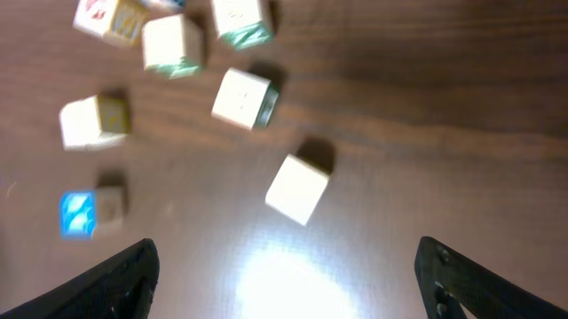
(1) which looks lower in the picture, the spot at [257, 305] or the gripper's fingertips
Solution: the spot at [257, 305]
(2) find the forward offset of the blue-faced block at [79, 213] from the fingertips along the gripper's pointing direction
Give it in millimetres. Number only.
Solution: 104
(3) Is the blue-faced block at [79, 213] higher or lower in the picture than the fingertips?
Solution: higher
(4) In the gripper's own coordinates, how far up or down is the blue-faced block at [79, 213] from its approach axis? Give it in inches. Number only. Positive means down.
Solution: 2
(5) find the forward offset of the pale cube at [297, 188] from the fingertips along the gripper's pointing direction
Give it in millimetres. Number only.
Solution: 80
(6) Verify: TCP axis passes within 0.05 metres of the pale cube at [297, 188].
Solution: yes
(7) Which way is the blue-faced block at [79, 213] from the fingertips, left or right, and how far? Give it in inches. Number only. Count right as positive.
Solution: -6
